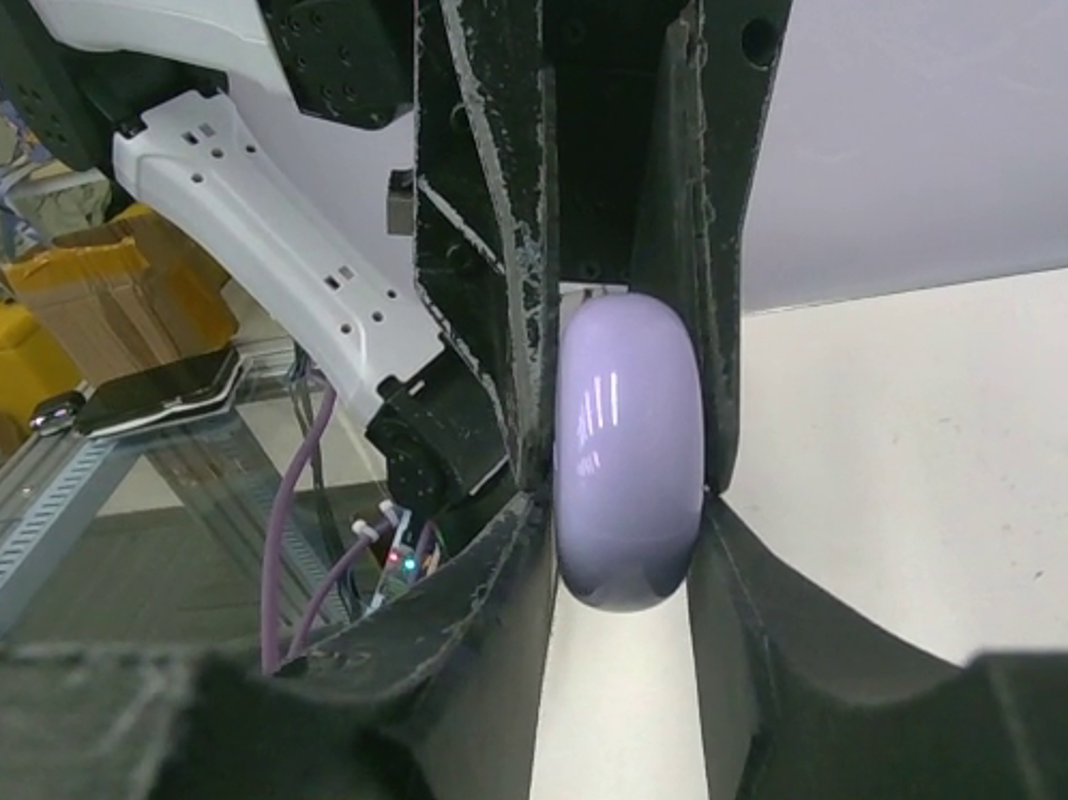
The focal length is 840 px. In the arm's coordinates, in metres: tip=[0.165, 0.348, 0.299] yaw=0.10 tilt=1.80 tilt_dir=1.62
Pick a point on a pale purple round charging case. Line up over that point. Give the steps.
Pale purple round charging case: at (631, 417)
Going straight down, the gripper lands at: (619, 505)
Gap right in the picture ≈ 0.010 m
Gap up in the picture ≈ -0.020 m, ignoring height (the point only appears above the landing spot because of the viewpoint)
Picture right, in the arm's axes = (cos(yaw), sin(yaw)) = (cos(0.10), sin(0.10)) = (0.995, 0.100)
Picture up, in the arm's axes = (-sin(yaw), cos(yaw)) = (-0.100, 0.995)
Move = gap right * picture right + gap up * picture up = 0.010 * (0.995, 0.100) + (-0.020) * (-0.100, 0.995) = (0.012, -0.019) m
New position = tip + move = (0.165, 0.348) + (0.012, -0.019) = (0.177, 0.329) m
Length of the move = sqrt(0.012^2 + (-0.019)^2) = 0.022 m
Lined up before moving (within 0.02 m)? 0.022 >= 0.02, so no
